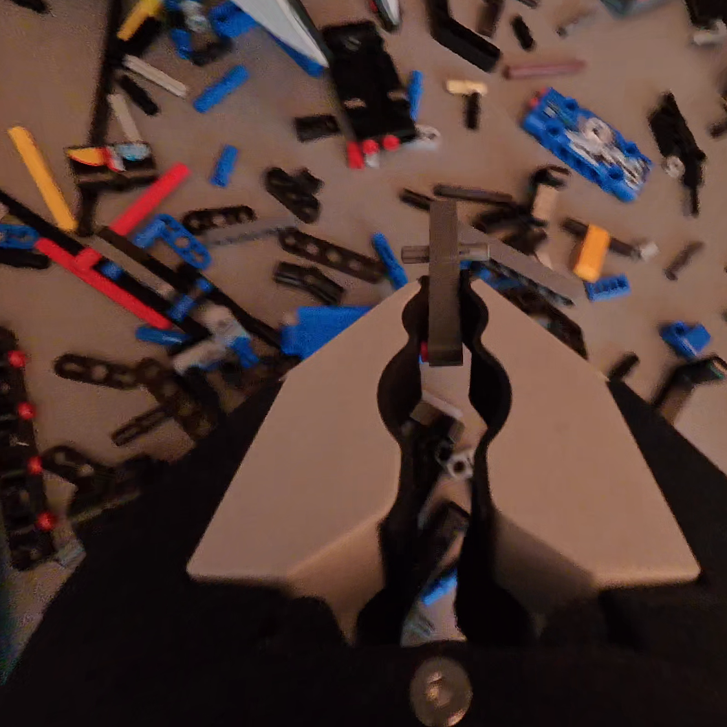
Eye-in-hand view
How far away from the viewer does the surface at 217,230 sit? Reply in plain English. The distance from the camera to the surface at 217,230 is 7.2 in.
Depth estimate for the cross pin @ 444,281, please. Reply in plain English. The distance between the lens and the cross pin @ 444,281 is 5.1 in.
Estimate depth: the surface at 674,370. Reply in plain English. In this image, the depth of the surface at 674,370 is roughly 7.5 in.
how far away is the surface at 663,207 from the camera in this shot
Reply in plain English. The distance between the lens and the surface at 663,207 is 8.2 in.
